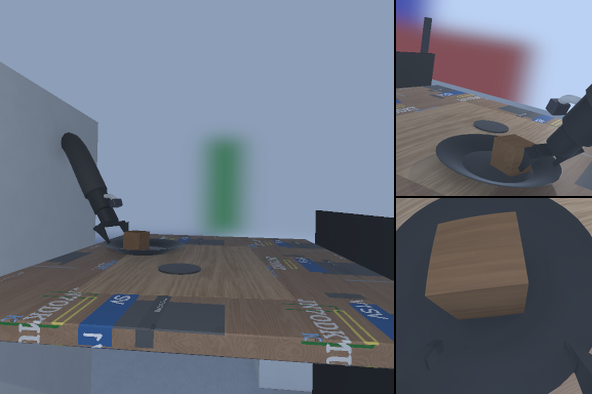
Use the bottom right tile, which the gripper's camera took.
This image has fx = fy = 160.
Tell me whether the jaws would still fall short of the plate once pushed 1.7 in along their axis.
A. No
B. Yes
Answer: A. No
